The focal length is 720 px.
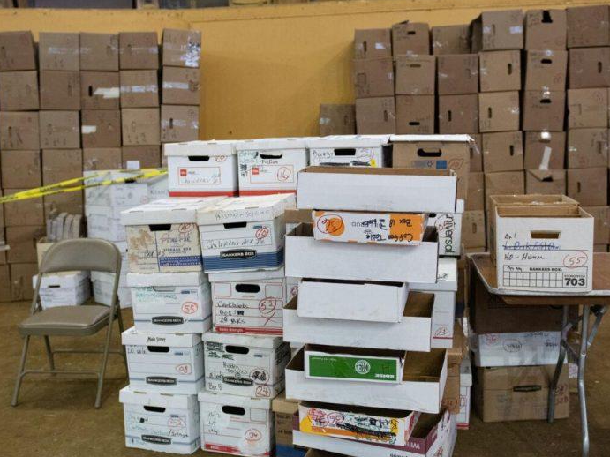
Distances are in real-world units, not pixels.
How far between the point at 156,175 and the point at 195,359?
97.8 inches

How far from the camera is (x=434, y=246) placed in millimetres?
2350

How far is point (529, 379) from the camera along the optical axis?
332 cm

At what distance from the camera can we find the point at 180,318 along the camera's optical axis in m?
3.11

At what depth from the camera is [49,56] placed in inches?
221

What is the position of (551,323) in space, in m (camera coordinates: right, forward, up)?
(1.11, 3.26, -0.43)

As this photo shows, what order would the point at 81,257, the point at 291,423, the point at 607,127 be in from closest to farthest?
the point at 291,423
the point at 81,257
the point at 607,127

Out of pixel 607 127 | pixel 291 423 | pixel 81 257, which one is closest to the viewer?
pixel 291 423

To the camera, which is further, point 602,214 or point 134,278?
point 602,214

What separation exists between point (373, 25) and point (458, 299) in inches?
136

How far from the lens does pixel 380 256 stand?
2.38 m

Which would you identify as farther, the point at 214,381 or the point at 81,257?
the point at 81,257

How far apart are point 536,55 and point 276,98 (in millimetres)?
2170

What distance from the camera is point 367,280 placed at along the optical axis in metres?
2.41

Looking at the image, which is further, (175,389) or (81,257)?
(81,257)

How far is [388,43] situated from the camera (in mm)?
5692

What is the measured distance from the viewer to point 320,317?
2.42m

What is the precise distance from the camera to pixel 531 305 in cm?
311

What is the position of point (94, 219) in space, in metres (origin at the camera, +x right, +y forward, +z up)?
(-1.67, 5.68, 0.07)

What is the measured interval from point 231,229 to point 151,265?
0.41 metres

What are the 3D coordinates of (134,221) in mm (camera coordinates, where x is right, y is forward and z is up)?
(-735, 3105, 28)

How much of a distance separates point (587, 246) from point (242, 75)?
4.28 metres

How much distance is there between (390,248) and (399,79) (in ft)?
11.2
